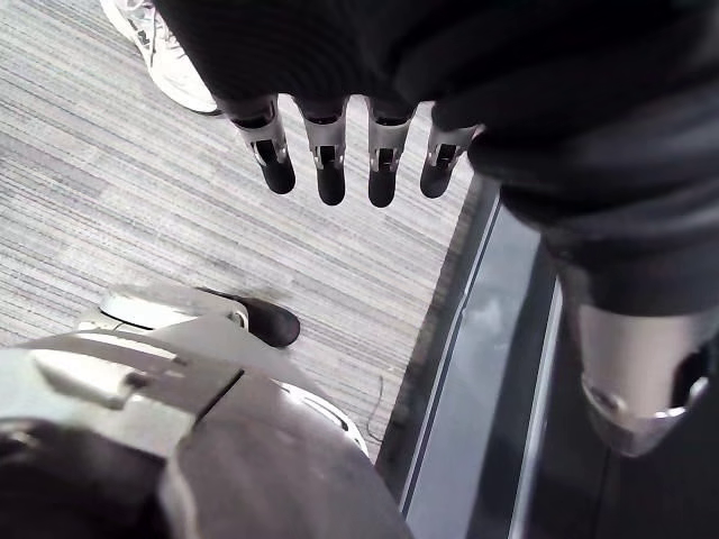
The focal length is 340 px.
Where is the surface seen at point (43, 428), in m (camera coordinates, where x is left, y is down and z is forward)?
(0.091, 0.041, 0.094)

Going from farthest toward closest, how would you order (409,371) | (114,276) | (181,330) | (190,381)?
(409,371), (114,276), (181,330), (190,381)

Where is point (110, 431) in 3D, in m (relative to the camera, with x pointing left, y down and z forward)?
(0.074, 0.043, 0.097)

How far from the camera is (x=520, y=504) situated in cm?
49.4

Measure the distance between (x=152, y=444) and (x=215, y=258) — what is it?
1.658 ft

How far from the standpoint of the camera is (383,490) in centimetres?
12.9

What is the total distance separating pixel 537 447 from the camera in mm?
519

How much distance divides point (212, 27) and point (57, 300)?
59.2 cm

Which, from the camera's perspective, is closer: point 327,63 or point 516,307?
point 327,63

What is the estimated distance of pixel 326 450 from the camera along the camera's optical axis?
11.8 cm

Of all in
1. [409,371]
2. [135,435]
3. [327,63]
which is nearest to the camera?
[327,63]

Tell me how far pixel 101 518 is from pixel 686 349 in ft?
0.446

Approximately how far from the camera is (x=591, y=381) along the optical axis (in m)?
0.087

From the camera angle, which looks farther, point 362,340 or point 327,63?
point 362,340

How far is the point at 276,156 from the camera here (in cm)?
14.3

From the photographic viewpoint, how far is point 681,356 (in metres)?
0.071

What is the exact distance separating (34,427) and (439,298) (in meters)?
0.620

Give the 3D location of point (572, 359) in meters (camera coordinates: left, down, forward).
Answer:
(-0.329, 0.131, 0.563)

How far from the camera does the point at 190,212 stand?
0.555 m

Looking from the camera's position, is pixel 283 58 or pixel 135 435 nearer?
pixel 283 58

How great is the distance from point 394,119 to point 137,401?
131 millimetres

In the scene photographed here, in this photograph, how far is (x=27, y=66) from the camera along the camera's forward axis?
0.514 m

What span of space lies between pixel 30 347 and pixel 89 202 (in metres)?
0.505
